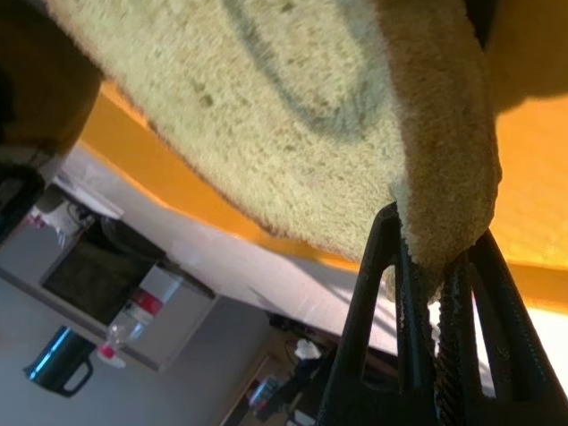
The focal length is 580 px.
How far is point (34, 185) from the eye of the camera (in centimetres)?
30.1

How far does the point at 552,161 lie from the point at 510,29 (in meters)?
0.039

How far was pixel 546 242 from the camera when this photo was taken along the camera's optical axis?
0.169 metres

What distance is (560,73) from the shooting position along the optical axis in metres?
0.113

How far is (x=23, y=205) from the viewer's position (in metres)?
0.299

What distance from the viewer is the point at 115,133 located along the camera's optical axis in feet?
1.179

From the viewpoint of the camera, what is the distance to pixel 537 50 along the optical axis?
11.3cm

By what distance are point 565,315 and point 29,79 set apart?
24.5 centimetres

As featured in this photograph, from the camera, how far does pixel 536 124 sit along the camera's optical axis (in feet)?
0.425

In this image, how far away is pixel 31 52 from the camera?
0.910 ft

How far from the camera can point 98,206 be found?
3.018 ft

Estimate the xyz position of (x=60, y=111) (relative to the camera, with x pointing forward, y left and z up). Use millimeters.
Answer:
(296, 103, 47)

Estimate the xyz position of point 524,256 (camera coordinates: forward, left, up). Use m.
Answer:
(0.186, -0.082, -0.015)

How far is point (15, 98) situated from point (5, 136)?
0.017 metres

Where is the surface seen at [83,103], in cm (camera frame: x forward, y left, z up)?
(30.6, 9.6, 5.3)
